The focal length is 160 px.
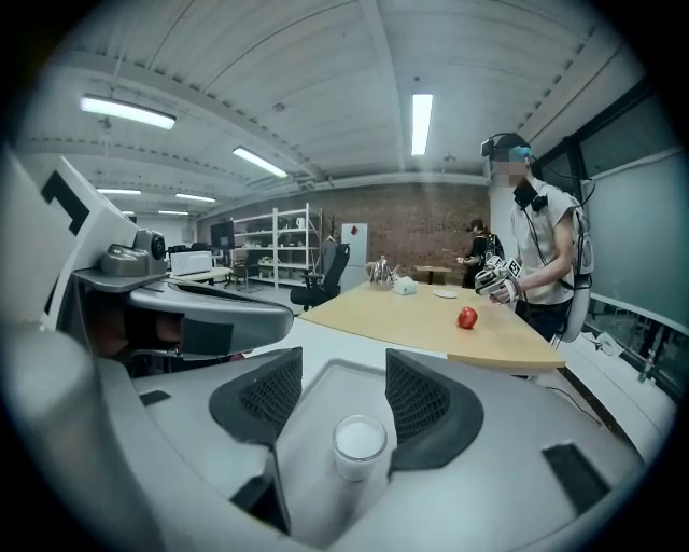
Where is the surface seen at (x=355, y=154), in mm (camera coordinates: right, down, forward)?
(251, -2251, 2750)

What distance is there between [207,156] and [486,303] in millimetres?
4562

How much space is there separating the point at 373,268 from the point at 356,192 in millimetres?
3031

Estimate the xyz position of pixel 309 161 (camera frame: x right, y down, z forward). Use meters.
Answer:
(-0.696, -2.302, 2.994)

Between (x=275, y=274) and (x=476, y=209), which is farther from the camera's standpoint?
(x=275, y=274)

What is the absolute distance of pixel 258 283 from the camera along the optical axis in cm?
436.8

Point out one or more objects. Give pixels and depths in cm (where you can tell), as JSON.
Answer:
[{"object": "red apple", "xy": [467, 317], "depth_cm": 52.7}, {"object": "cup", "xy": [357, 442]}, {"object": "wooden table", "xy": [432, 313], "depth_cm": 69.9}, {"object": "person", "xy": [532, 248]}]

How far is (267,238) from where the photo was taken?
14.269 ft

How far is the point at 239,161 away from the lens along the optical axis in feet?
8.89

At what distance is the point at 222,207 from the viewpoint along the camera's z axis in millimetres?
5127

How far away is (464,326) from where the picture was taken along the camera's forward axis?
534mm

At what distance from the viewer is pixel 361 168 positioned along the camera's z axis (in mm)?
3315

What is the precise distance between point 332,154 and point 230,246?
121.59 inches

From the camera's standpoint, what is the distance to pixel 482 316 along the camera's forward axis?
62.7 centimetres

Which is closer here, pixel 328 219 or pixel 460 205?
pixel 460 205

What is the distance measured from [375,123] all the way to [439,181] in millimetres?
1794

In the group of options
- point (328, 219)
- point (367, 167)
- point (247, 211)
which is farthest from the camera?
point (247, 211)

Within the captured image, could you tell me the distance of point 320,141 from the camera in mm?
2340
